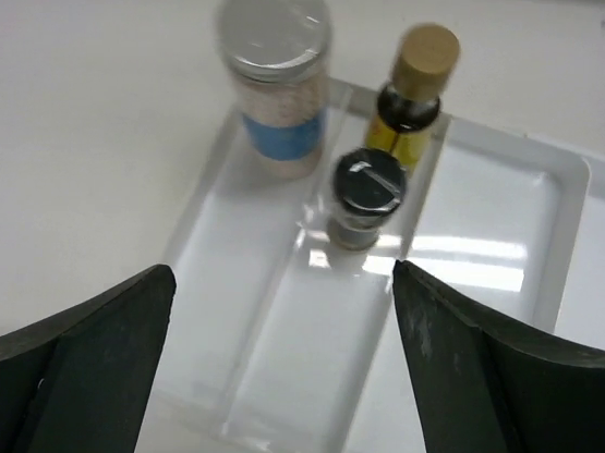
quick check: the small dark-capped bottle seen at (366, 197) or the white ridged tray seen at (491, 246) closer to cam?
The small dark-capped bottle
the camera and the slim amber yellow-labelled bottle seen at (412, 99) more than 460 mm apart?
No
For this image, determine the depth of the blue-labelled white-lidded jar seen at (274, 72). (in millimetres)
207 mm
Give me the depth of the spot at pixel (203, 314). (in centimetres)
32.0 cm
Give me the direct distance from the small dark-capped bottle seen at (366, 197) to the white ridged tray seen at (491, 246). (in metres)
0.148 m
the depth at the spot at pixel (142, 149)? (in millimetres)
359 mm
